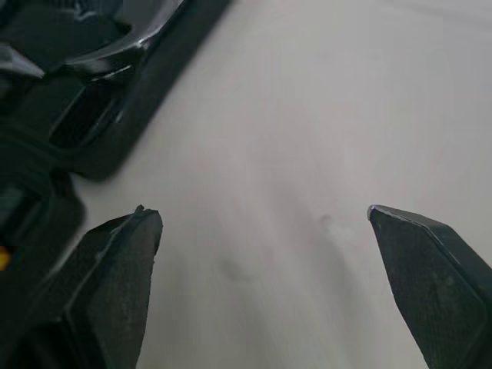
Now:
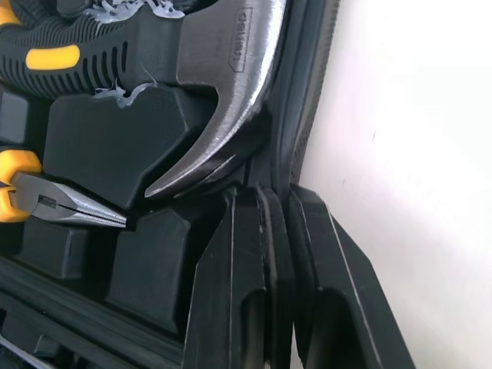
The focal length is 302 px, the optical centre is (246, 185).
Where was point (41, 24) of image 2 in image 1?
out of view
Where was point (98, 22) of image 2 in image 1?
out of view
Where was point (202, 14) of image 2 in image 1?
out of view
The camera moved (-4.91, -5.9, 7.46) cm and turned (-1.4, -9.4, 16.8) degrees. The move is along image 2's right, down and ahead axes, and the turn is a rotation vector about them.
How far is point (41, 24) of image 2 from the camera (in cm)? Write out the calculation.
Same point in image 1: out of view, so can't triangulate
Depth by eye: about 13.7 cm
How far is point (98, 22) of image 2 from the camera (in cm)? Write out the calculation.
Same point in image 1: out of view, so can't triangulate
Depth by eye: about 12.0 cm
